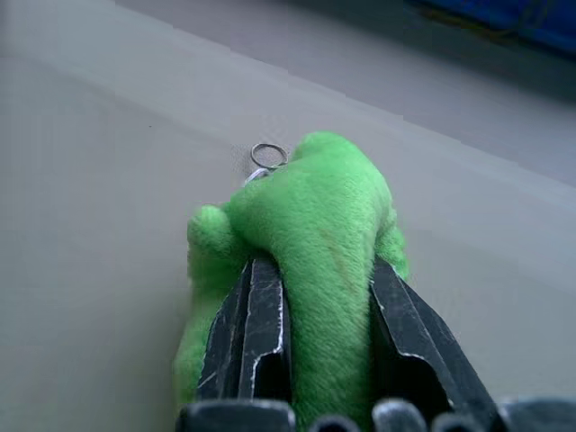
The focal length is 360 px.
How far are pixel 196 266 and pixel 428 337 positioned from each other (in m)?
0.071

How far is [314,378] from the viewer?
0.065 m

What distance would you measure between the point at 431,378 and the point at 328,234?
0.107 ft

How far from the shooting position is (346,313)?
6.8 centimetres

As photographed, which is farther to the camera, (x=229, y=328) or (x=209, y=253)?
(x=209, y=253)

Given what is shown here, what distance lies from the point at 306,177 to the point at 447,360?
5.1 centimetres

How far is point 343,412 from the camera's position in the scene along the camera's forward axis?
6.3 cm

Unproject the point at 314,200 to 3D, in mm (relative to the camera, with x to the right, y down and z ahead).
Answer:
(7, -4, 83)

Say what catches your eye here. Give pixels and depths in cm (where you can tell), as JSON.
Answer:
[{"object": "lime-green plush toy", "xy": [315, 226], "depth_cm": 7.8}, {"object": "small metal ring", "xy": [268, 156]}]

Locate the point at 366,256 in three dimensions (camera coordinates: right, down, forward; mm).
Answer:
(18, 9, 76)

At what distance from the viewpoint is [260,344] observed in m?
0.060

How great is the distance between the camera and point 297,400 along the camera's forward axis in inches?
2.57

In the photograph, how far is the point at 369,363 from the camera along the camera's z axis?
65 mm

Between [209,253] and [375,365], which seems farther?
[209,253]

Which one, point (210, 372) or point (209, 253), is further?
point (209, 253)

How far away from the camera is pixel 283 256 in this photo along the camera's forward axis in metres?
0.075

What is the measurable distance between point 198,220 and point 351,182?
0.047 m

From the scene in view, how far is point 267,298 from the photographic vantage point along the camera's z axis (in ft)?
0.225
